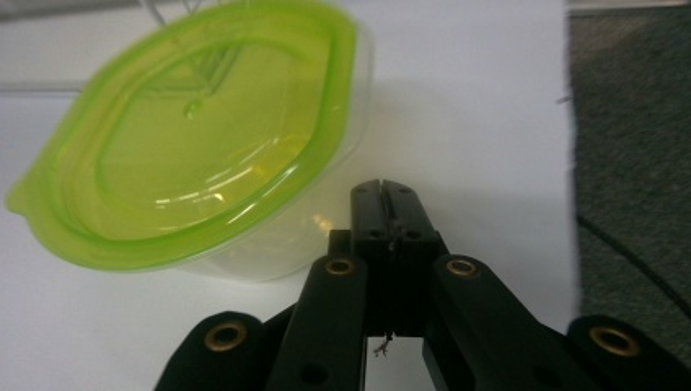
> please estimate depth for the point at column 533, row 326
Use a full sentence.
From where the picture was taken, the point at column 533, row 326 is about 5.6 centimetres away.
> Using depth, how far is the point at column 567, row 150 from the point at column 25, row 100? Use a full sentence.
The direct distance between the point at column 567, row 150 and the point at column 25, row 100 works out to 36.0 centimetres.
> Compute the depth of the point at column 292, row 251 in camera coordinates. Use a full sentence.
Along the camera's viewing axis, the point at column 292, row 251 is 13.0 centimetres out.
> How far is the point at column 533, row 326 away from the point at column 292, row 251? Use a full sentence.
Going straight from the point at column 533, row 326 to the point at column 292, row 251 covers 8.9 centimetres.
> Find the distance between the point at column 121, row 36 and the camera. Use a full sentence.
The camera is separated from the point at column 121, row 36 by 24.8 centimetres.
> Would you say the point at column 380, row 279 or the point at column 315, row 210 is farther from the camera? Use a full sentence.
Depth comparison of the point at column 380, row 279 and the point at column 315, row 210: the farther is the point at column 315, row 210.
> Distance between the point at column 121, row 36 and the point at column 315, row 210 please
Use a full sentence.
The direct distance between the point at column 121, row 36 and the point at column 315, row 210 works out to 21.7 centimetres.
